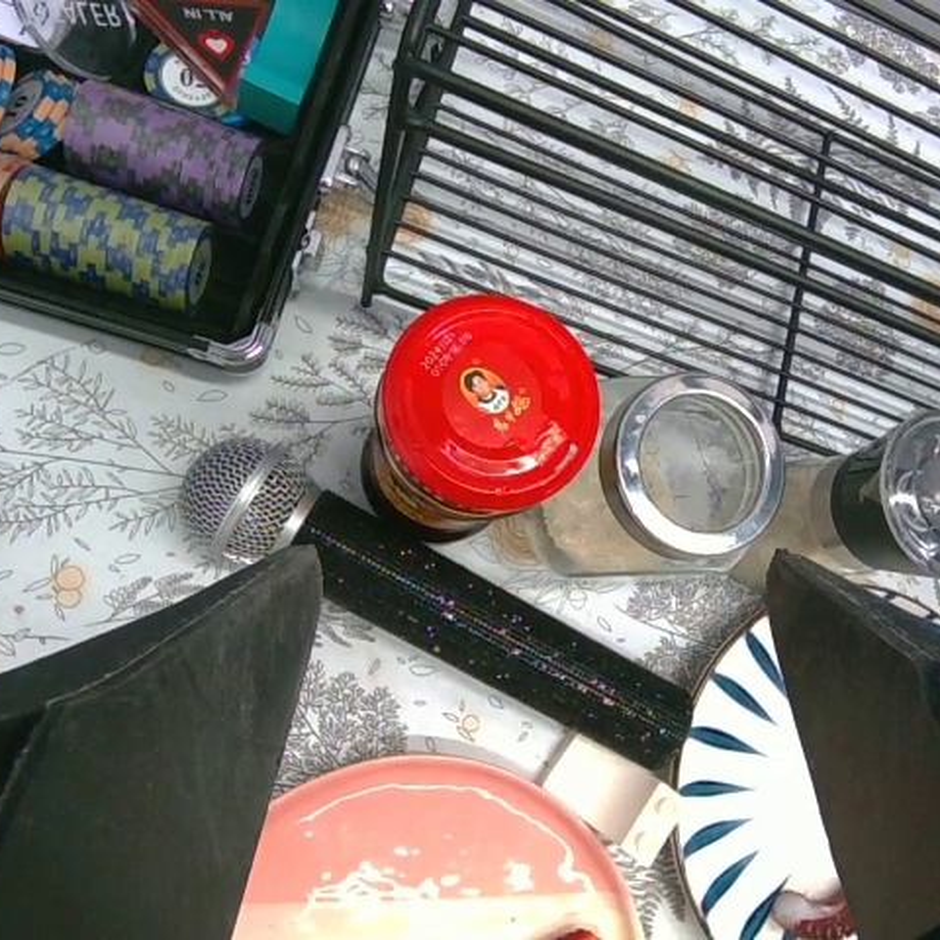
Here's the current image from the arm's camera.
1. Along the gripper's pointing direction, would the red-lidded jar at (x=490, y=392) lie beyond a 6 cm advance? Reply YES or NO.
YES
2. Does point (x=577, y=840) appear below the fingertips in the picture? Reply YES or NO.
YES
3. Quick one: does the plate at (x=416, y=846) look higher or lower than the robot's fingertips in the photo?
lower
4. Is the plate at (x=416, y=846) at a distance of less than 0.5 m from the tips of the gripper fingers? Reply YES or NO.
YES
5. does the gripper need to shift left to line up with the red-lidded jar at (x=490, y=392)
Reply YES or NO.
YES
